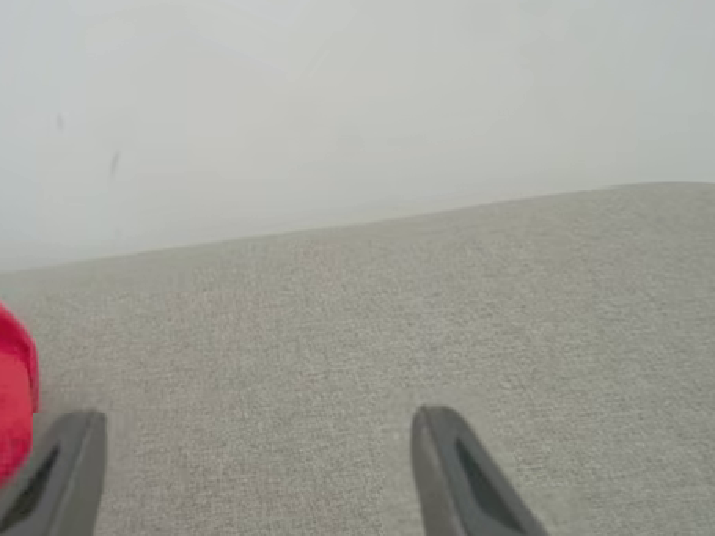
> What is the Euclidean distance between the spot at pixel (399, 310) and the spot at pixel (701, 329)?
a: 0.040m
b: 0.073m
c: 0.134m
d: 0.022m
c
> Need depth of the spot at pixel (399, 310) from the camera.
a: 0.216m
b: 0.126m
c: 0.370m
c
> how far between the spot at pixel (346, 263) and the spot at pixel (80, 396)
a: 0.105m
b: 0.163m
b
> I want the one farther from the camera, the spot at pixel (370, 319) or the spot at pixel (393, 87).
a: the spot at pixel (393, 87)
b: the spot at pixel (370, 319)
a
